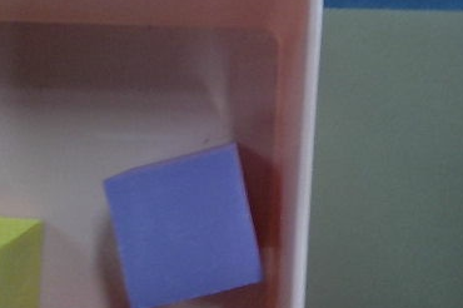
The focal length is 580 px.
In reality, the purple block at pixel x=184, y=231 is 6 cm wide.
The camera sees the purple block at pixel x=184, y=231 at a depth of 26 cm.
